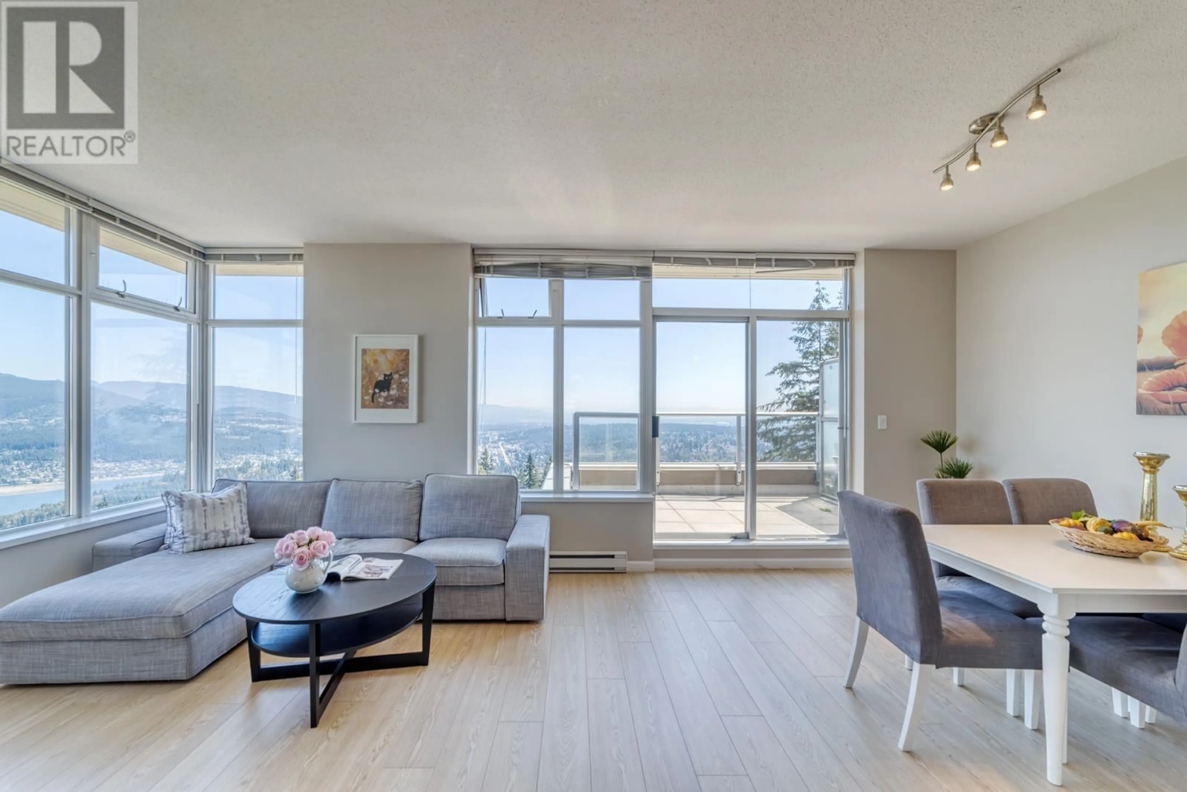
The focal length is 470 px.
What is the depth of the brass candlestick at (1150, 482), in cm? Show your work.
Edge pixels: (1152, 452), (1149, 520)
Actual size ≈ 30.2 cm
Apparent size = √((1152 − 1149)² + (520 − 452)²) = 68 px
Distance from the camera = focal length × actual size / apparent size = 470 × 30.2 / 68 = 208.7 cm
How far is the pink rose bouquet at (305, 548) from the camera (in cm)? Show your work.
Edge pixels: (276, 560), (334, 534)
Actual size ≈ 30.9 cm
Apparent size = √((334 − 276)² + (560 − 534)²) = 64 px
Distance from the camera = focal length × actual size / apparent size = 470 × 30.9 / 64 = 226.9 cm
